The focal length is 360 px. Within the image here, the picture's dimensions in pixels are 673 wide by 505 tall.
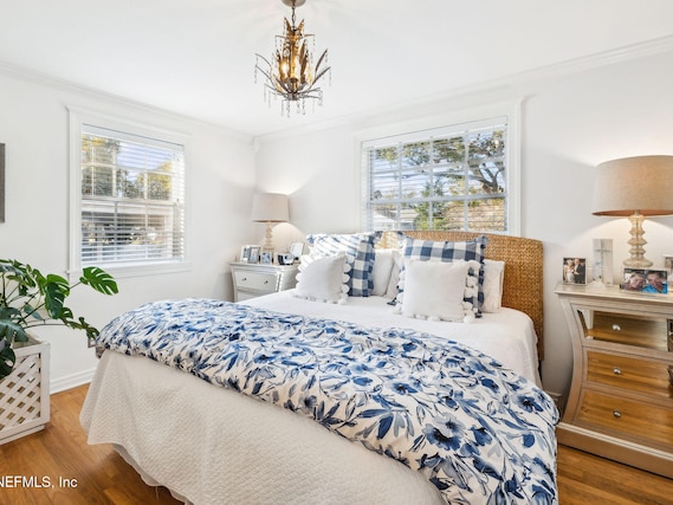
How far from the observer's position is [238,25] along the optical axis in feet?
6.62

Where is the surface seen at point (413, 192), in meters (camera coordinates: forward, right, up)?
(3.24, 0.69, 0.54)

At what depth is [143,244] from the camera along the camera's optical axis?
131 inches

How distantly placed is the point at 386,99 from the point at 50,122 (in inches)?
105

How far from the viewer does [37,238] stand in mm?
2596

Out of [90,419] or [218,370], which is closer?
[218,370]

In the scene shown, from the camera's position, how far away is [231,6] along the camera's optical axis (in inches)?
72.7

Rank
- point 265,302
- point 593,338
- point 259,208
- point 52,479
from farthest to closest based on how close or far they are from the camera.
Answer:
1. point 259,208
2. point 265,302
3. point 593,338
4. point 52,479

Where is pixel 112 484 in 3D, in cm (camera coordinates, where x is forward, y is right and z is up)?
(170, -109, -113)

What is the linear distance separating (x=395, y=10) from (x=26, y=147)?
8.88 feet

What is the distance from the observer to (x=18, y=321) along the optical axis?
2.00m

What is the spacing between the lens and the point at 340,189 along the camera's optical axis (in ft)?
11.8

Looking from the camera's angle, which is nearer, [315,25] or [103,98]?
[315,25]

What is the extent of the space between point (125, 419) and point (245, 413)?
0.85 meters

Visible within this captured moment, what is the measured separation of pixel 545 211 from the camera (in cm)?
262

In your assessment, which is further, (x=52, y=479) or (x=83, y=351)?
(x=83, y=351)

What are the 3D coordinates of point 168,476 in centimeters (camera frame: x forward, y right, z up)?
(136, -65, -87)

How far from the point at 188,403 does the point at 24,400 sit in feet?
5.15

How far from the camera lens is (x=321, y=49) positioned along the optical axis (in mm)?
2269

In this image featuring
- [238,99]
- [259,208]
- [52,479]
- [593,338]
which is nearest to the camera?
[52,479]

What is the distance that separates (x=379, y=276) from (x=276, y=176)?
6.42 ft

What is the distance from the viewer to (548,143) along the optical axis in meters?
2.61

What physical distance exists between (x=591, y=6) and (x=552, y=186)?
109 cm
